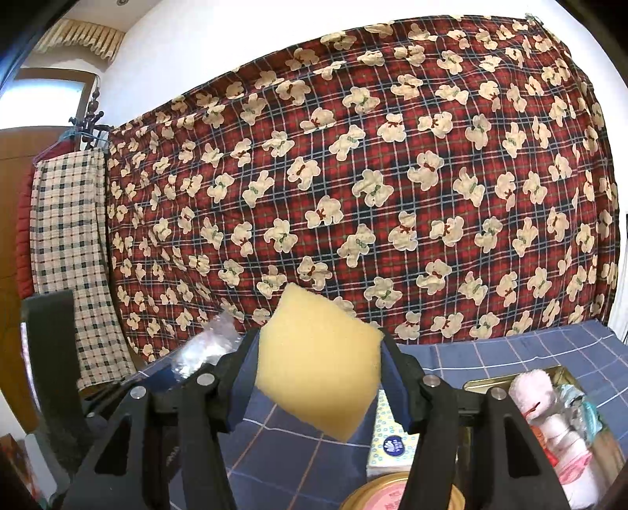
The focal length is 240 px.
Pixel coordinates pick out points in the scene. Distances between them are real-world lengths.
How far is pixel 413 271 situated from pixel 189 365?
16.07 inches

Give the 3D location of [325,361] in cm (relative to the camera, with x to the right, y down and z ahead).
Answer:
(0.4, 4.1, 10.3)

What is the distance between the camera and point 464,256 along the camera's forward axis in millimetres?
409

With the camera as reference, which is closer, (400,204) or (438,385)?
(438,385)

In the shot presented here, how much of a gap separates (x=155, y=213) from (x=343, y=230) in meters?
0.56

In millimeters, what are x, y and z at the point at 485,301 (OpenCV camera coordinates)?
(361, 68, 423)

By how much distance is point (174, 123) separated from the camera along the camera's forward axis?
0.50m

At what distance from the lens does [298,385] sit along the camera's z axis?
3.89 inches

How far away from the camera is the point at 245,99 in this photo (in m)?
0.43

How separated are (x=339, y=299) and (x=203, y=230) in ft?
1.21

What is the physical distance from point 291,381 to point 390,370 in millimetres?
44

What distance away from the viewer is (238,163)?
499 millimetres

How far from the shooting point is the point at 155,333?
733 mm

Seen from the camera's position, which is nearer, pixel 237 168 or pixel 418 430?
pixel 418 430

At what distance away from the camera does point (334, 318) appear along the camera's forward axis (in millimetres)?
115

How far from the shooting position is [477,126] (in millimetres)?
328

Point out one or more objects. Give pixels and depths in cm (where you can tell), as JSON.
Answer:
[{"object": "tissue pack", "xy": [388, 439], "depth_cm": 19.9}, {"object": "checked cloth", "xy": [66, 251]}, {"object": "table", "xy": [550, 353]}]

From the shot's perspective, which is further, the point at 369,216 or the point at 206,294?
the point at 206,294
